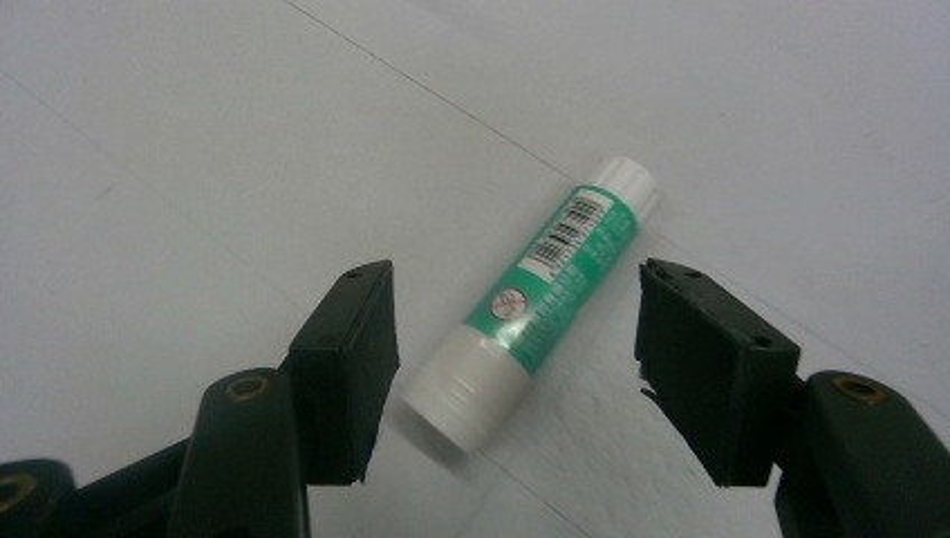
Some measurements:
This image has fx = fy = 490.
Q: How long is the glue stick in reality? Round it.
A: 0.09 meters
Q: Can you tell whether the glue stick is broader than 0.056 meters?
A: no
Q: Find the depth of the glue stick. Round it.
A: 0.12 meters
